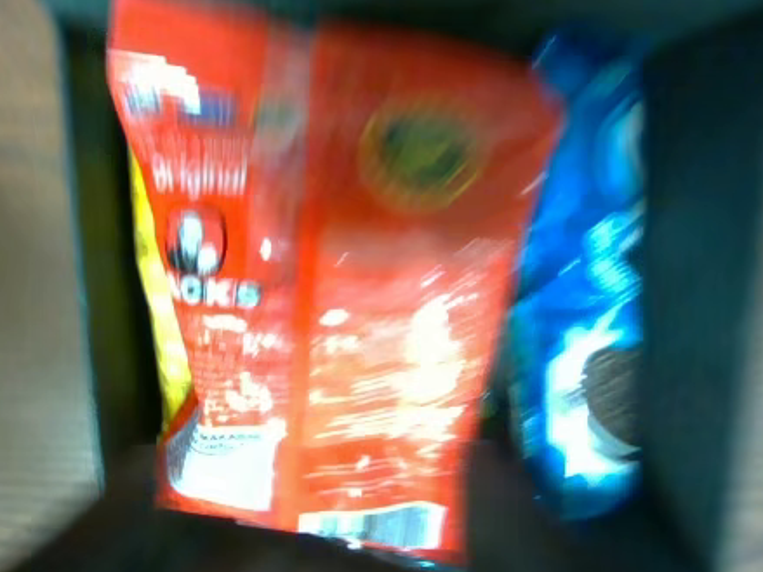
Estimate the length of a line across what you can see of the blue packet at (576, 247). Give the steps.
True size ~ 16.7 cm
Edges: (576, 37), (576, 517)
Apparent size = 517 - 37 = 480 px
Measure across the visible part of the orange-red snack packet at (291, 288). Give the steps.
True size ~ 13.7 cm
Edges: (245, 520), (344, 26)
Apparent size = sqrt((344 - 245)**2 + (520 - 26)**2) = 504 px
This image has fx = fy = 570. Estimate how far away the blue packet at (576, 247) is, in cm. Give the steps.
Depth = focal length * true size / apparent size = 570 * 16.7 / 480 = 19.8 cm
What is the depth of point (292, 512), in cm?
16.2
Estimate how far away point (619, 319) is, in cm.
19.5
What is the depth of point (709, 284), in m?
0.17
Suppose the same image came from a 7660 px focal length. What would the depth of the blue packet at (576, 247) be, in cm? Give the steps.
Depth = focal length * true size / apparent size = 7660 * 16.7 / 480 = 266.5 cm
